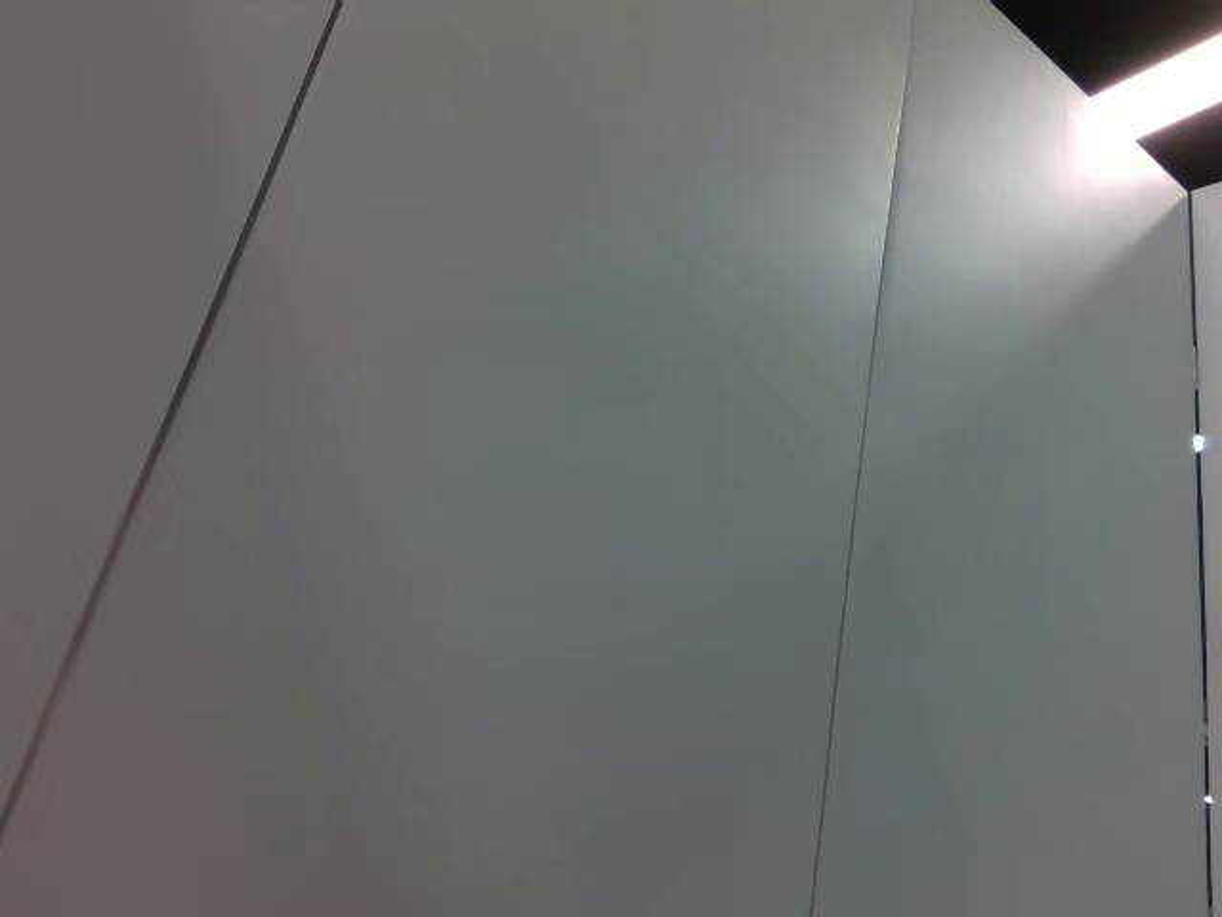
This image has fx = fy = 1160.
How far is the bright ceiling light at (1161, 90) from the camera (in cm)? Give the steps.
Physical size ≈ 11.0 cm
Edge pixels: (1151, 69), (1175, 121)
Apparent size = √((1175 - 1151)² + (121 - 69)²) = 57 px
Depth = focal length × physical size / apparent size = 1160 × 11.0 / 57 = 223.9 cm
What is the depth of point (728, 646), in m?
0.638
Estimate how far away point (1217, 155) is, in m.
2.606
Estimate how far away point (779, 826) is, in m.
0.635
